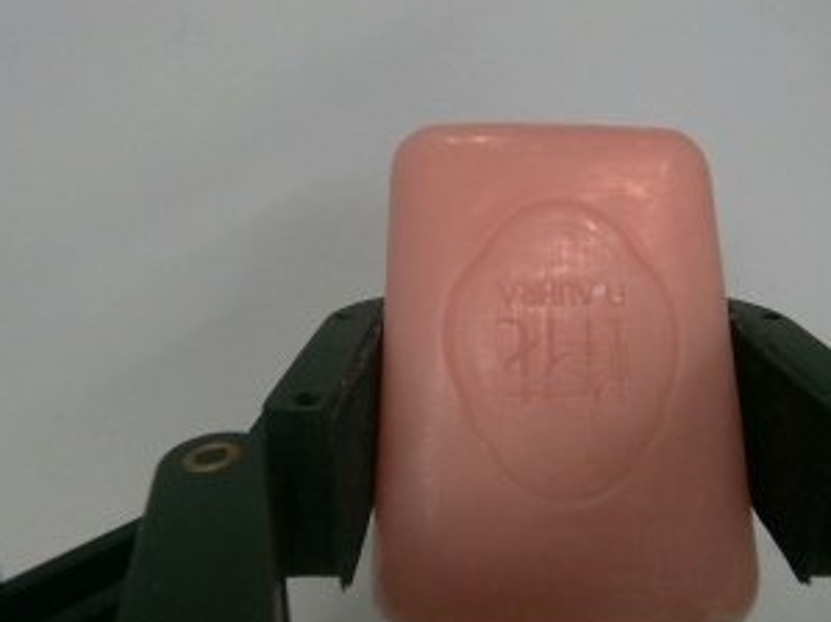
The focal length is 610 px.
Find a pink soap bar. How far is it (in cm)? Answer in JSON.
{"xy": [565, 523], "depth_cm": 6.9}
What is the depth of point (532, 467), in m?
0.070
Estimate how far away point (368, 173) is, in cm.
17.0
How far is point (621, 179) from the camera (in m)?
0.079
